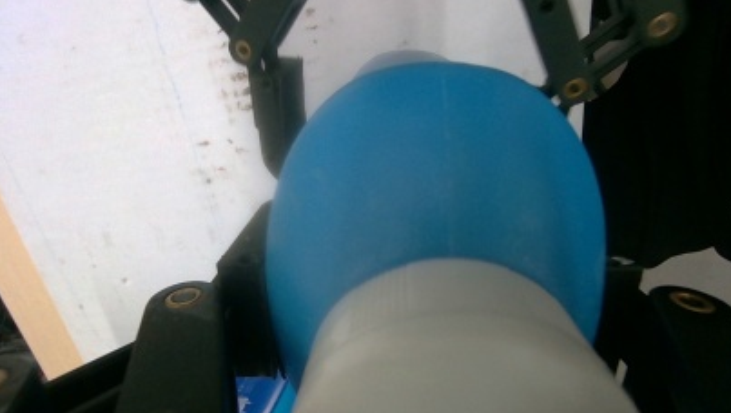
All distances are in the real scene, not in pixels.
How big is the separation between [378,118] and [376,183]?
0.014 meters

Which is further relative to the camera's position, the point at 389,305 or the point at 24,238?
the point at 24,238

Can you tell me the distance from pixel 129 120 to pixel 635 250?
1.701 ft

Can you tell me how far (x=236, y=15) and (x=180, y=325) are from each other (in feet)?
0.328

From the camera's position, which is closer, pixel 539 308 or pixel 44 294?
pixel 539 308

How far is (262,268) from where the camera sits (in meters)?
0.090

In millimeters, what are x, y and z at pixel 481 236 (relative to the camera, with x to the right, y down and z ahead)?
(22, 6, 73)

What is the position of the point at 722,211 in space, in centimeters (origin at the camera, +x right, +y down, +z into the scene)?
(34.2, 0.4, 37.0)

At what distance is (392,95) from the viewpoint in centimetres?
8.1

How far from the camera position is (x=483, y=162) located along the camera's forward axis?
7.6 centimetres

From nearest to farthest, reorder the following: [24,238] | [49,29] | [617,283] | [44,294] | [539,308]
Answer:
1. [539,308]
2. [617,283]
3. [49,29]
4. [24,238]
5. [44,294]

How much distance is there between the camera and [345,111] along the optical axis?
0.272 feet

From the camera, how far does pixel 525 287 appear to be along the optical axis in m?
0.067

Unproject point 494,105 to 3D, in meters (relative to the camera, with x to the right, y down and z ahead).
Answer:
(0.026, -0.021, 0.080)

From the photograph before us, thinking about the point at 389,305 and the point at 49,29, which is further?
the point at 49,29

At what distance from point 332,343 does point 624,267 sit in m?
0.069

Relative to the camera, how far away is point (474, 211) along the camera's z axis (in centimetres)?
7.4

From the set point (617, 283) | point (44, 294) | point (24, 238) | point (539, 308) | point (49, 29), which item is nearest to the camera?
point (539, 308)

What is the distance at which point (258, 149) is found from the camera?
1.035ft

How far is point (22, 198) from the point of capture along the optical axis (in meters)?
0.361

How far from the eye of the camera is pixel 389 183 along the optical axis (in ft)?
0.251

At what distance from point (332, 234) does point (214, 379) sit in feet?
0.106

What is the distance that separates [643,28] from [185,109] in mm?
301
